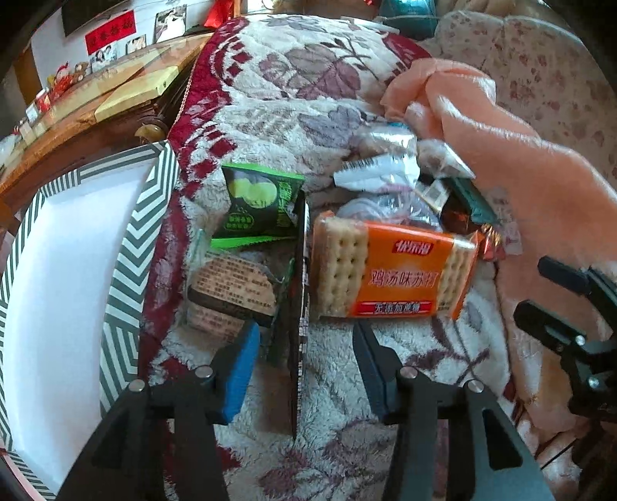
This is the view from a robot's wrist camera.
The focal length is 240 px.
Which has the lower depth value, pixel (225, 394) or pixel (415, 131)?
pixel (225, 394)
Any idea how far pixel (325, 247) is from pixel (446, 169) in mm? No need to be exact. Leave out the unit.
148
What's the depth to pixel (368, 379) in mm? No need to be exact. Leave out the unit.
82
So how far is pixel (225, 394) from pixel (192, 99) in mm? No need to be exact. Leave out the unit.
415
How far into the scene is pixel (325, 247), counting from the camera in mm? No need to be exact. Leave out the unit.
123
What's the z-distance of pixel (192, 99) from the camera in mm? No need to be exact. Leave out the unit.
284
What's the distance from my viewpoint to pixel (372, 369) in mm? No need to be exact. Leave out the unit.
79
Pixel (368, 379) is how far from pixel (372, 369) in mm? No need to be exact. Leave out the unit.
7
